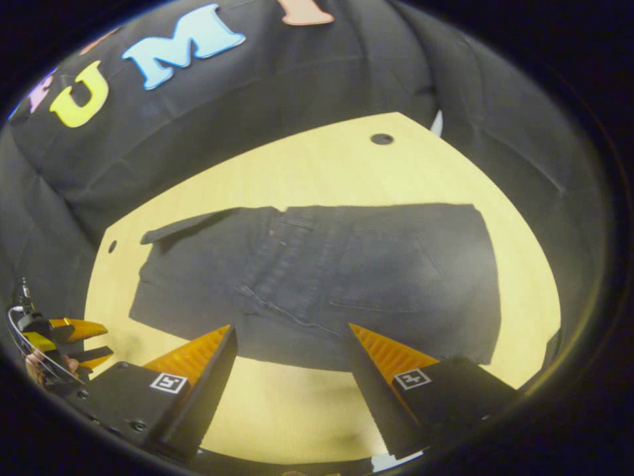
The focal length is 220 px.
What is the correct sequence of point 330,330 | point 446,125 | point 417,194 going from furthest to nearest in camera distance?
point 446,125 → point 417,194 → point 330,330

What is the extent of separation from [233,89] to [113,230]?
60.1 centimetres

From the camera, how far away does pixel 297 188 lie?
0.357 meters

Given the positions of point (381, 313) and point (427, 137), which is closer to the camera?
point (381, 313)

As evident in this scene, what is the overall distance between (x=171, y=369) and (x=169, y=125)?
2.178 feet

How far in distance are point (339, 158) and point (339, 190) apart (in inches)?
3.98

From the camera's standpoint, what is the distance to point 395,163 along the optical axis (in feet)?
1.178

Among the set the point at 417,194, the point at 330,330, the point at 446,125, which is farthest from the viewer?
the point at 446,125

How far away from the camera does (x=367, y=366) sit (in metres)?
0.090

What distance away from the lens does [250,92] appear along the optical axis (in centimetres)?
42.9

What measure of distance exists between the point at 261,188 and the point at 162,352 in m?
0.369

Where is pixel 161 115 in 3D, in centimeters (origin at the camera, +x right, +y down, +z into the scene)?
(-41.7, -40.5, 37.5)

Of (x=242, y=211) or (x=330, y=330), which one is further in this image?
(x=242, y=211)

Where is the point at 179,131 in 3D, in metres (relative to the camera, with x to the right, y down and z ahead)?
(-0.385, -0.363, 0.445)

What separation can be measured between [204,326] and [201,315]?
0.018 m

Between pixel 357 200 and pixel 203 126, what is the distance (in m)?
0.508

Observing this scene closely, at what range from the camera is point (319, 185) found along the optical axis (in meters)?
0.353

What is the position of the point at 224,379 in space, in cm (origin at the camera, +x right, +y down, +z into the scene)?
(-5.0, 9.3, 8.8)

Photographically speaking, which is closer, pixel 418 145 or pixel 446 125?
pixel 418 145

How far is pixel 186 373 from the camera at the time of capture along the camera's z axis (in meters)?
0.064

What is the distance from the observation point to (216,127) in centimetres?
48.4

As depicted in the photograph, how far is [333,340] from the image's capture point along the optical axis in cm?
20.5

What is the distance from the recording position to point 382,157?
37.5cm
